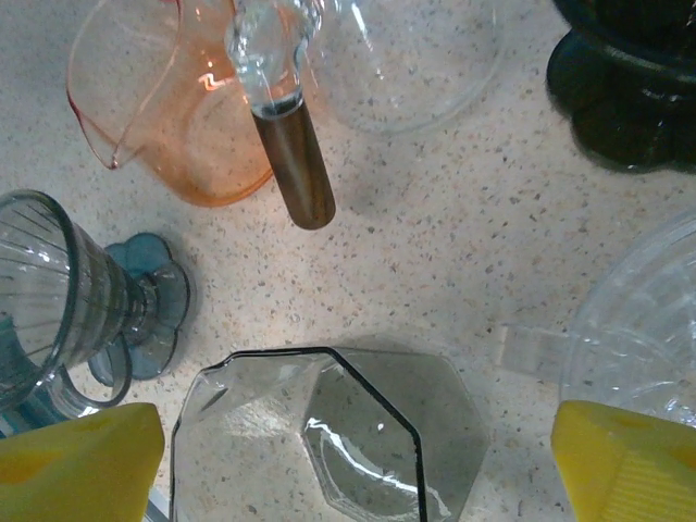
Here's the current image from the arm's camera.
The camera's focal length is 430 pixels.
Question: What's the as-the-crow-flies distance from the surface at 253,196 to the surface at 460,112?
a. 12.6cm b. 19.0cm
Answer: a

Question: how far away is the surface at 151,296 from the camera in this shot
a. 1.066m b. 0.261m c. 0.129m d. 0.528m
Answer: b

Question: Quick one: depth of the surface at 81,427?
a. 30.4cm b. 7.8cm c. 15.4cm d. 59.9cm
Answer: b

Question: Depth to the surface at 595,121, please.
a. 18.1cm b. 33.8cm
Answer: a

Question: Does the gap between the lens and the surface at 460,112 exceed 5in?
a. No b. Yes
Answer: b

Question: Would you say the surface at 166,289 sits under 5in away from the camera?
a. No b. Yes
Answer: a

